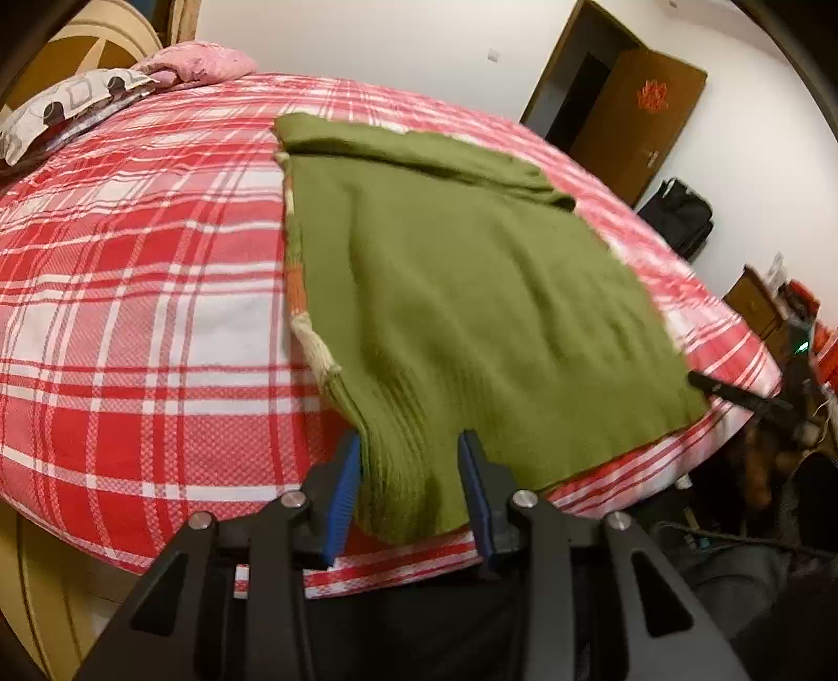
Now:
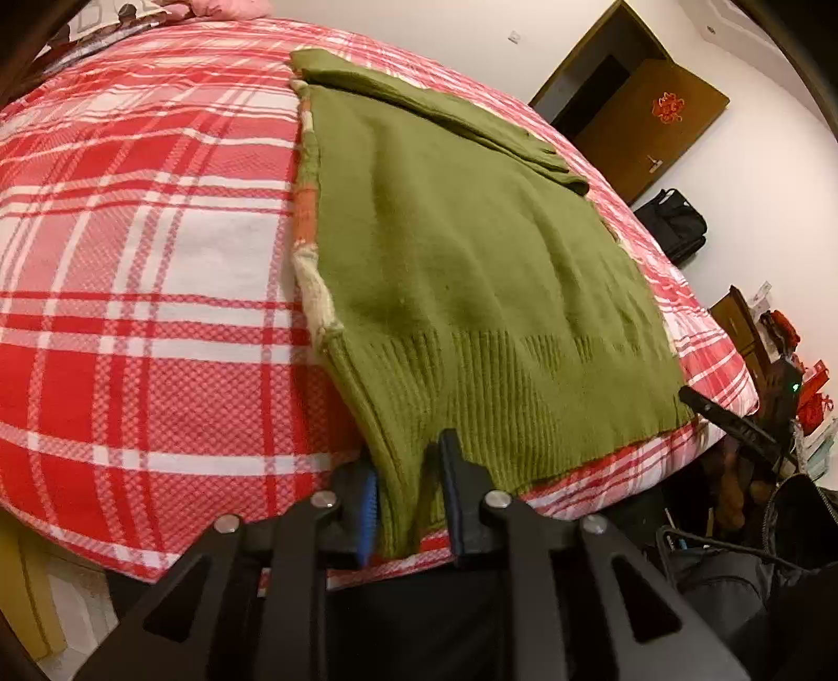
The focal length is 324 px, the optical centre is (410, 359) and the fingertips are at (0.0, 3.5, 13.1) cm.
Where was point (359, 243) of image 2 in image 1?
[343, 306]
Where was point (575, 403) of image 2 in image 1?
[559, 419]
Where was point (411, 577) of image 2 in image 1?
[411, 587]
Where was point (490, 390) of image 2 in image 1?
[467, 417]
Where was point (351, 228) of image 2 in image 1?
[334, 294]
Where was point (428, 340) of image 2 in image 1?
[407, 379]
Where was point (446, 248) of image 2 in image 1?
[414, 300]
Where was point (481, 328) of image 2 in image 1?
[453, 364]
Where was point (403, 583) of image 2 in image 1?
[405, 592]
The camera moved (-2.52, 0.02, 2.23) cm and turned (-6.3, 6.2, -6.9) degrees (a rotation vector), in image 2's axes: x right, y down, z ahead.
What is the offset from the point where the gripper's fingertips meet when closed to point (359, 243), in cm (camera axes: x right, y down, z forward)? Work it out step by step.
Same point in image 1: (343, 306)
Lens distortion: small
Without the rotation = (343, 306) rotated by (6.3, -6.2, 6.9) degrees = (313, 256)
Disparity in x = 313 - 359 = -46 px
Pixels from centre = 313 - 410 = -97 px
Depth = (focal length * move right - pixels from centre * move ahead) / disparity = (324 * (-2.52) - (-97) * 2.23) / (-46) = (-816.48 - (-216.31)) / (-46) = -600.17 / (-46) = 13.0 cm
Right of the camera ≈ -2.2 cm
Down from the camera ≈ -4.9 cm
From the fingertips = (right, down, depth) - fingertips = (-2.2, -4.9, 13.0) - (0.0, 3.5, 13.1) = (-2.2, -8.4, -0.1) cm
Between the fingers? no
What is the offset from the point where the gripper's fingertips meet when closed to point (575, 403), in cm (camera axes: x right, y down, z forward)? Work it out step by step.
Same point in image 1: (559, 419)
Lens distortion: large, but it mostly cancels out here
Without the rotation = (559, 419) rotated by (6.3, -6.2, 6.9) degrees = (511, 395)
Disparity in x = 511 - 575 = -64 px
Pixels from centre = 511 - 410 = 101 px
Depth = (focal length * move right - pixels from centre * move ahead) / disparity = (324 * (-2.52) - 101 * 2.23) / (-64) = (-816.48 - 225.23) / (-64) = -1041.71 / (-64) = 16.3 cm
Right of the camera ≈ 9.2 cm
Down from the camera ≈ 2.4 cm
From the fingertips = (right, down, depth) - fingertips = (9.2, 2.4, 16.3) - (0.0, 3.5, 13.1) = (9.2, -1.1, 3.2) cm
Between the fingers? no
